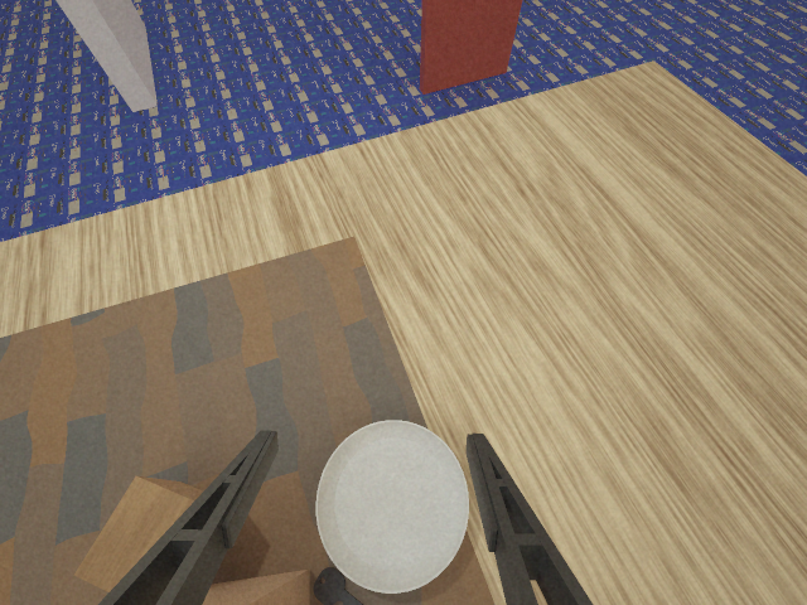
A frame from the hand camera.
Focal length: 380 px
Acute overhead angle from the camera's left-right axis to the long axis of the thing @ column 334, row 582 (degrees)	32
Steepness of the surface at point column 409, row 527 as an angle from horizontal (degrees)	0
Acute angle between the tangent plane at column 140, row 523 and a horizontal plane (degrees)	0
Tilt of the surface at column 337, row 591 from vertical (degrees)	87
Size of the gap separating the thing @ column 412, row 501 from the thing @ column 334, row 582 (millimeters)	12
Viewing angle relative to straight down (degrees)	29
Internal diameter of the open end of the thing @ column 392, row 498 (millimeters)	117
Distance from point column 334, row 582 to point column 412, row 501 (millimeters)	81
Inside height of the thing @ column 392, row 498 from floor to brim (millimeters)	15
